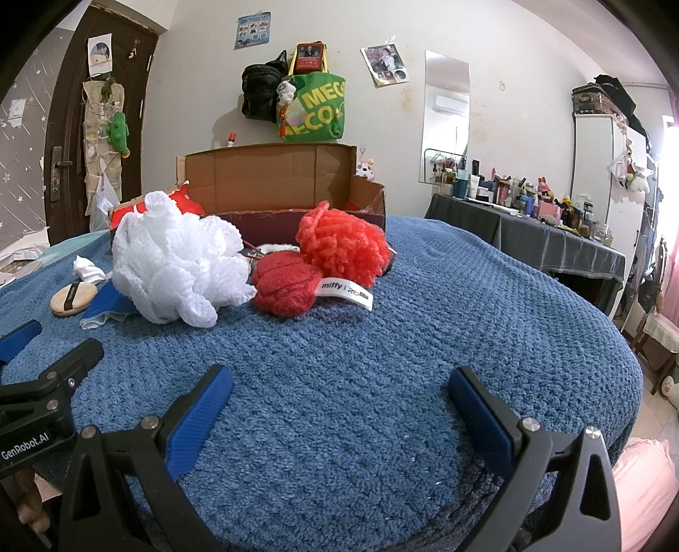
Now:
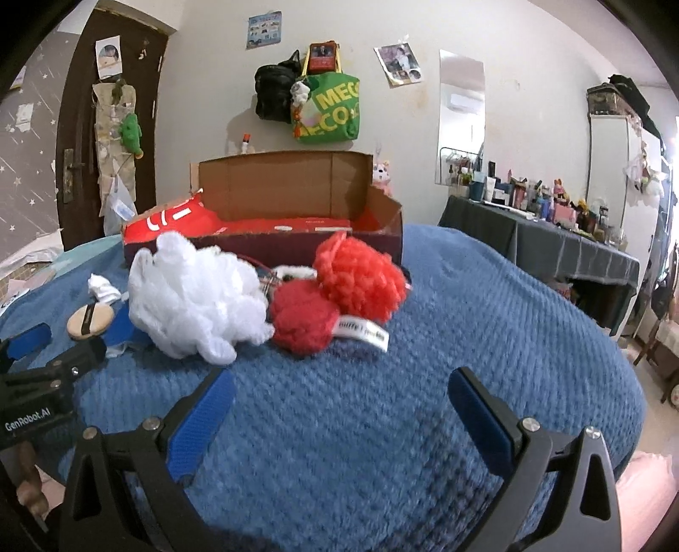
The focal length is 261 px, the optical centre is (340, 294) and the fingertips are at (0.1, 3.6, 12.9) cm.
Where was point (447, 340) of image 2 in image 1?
[433, 307]
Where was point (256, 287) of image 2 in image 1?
[239, 250]
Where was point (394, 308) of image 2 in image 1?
[377, 272]
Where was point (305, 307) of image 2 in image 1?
[288, 269]
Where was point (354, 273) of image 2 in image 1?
[336, 236]
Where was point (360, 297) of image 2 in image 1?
[342, 259]
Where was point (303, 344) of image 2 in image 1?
[285, 303]
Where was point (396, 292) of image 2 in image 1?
[379, 254]
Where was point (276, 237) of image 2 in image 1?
[260, 216]
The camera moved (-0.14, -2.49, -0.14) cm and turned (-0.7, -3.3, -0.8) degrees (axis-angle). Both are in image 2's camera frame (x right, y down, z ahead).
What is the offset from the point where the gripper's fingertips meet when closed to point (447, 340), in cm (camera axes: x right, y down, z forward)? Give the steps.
Match in image 1: (433, 307)
Lens distortion: too large to triangulate
Estimated depth ≈ 17.0 cm
Right of the camera ≈ 7.5 cm
Down from the camera ≈ 3.2 cm
From the fingertips = (right, down, depth) - fingertips = (7.5, 3.2, 17.0) - (0.1, 3.6, 12.9) = (7.4, -0.4, 4.1) cm
Is that point where the fingertips would close? no
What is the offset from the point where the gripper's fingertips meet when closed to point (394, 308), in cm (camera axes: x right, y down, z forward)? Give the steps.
Match in image 1: (377, 272)
Lens distortion: small
Corrected for the turn = (377, 272) rotated by (0.7, 3.3, 0.8) degrees = (393, 269)
Disparity in y = 269 - 308 = -39 px
Pixels from centre = 269 - 294 = -25 px
Depth = (focal length * move down - pixels from centre * move ahead) / disparity = (261 * (-2.49) - (-25) * (-0.14)) / (-39) = (-649.89 - 3.5) / (-39) = -653.39 / (-39) = 16.8 cm
Right of the camera = (x - centre x) * depth / focal length = (394 - 340) * 16.8 / 261 = 3.5 cm
Down from the camera = (y - centre y) * depth / focal length = (308 - 294) * 16.8 / 261 = 0.9 cm
From the fingertips = (right, down, depth) - fingertips = (3.5, 0.9, 16.8) - (0.1, 3.6, 12.9) = (3.4, -2.7, 3.9) cm
Is that point where the fingertips would close? no
